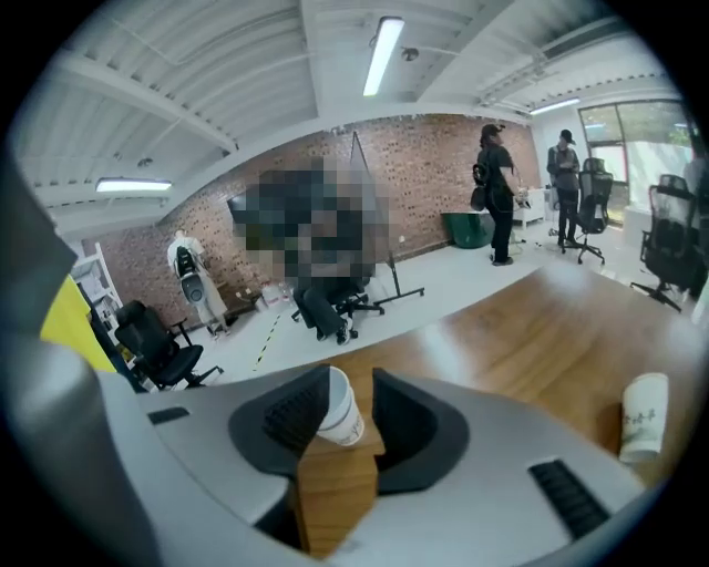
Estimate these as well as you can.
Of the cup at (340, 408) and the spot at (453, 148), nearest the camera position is the cup at (340, 408).
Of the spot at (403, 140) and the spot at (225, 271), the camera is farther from the spot at (225, 271).
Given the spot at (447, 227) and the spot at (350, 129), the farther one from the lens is the spot at (447, 227).
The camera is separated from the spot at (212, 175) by 2.05 metres.
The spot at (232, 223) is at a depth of 2.40 metres.
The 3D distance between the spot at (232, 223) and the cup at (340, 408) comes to 3.24 metres.
